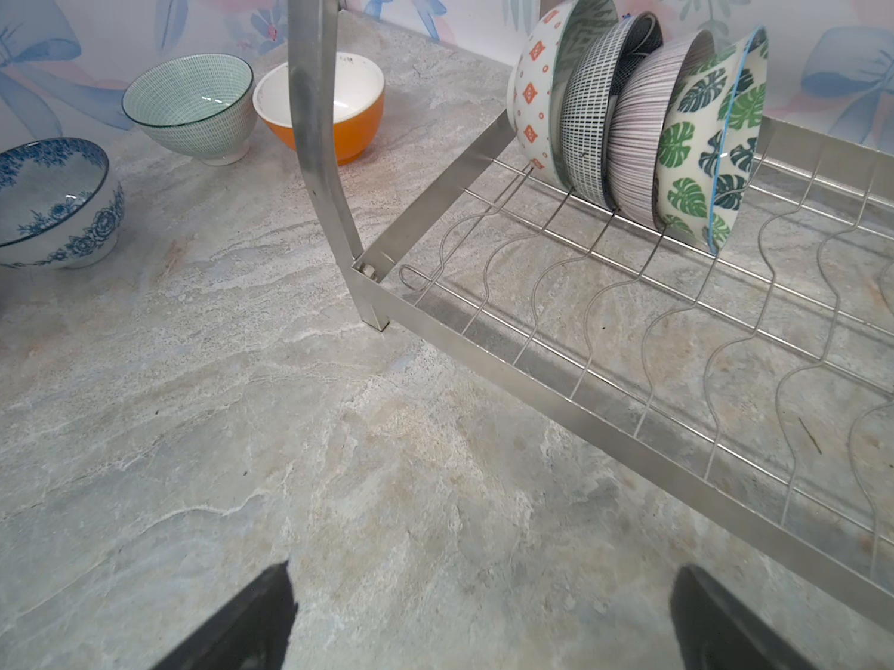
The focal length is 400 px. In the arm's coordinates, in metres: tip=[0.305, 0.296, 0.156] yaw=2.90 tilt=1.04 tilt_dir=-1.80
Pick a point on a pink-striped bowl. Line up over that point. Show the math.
Pink-striped bowl: at (643, 102)
Where the gripper would land: (483, 612)
Gap right in the picture ≈ 0.098 m
Gap up in the picture ≈ 0.239 m
Picture right, in the arm's axes = (cos(yaw), sin(yaw)) = (cos(2.90), sin(2.90)) = (-0.971, 0.239)
Picture up, in the arm's axes = (-sin(yaw), cos(yaw)) = (-0.239, -0.971)
Move = gap right × picture right + gap up × picture up = 0.098 × (-0.971, 0.239) + 0.239 × (-0.239, -0.971) = (-0.152, -0.209) m
New position = tip + move = (0.305, 0.296) + (-0.152, -0.209) = (0.153, 0.087) m
Distance to move = √((-0.152)² + (-0.209)²) = 0.258 m
Already lined up (within 0.02 m)? 0.258 ≥ 0.02, so no
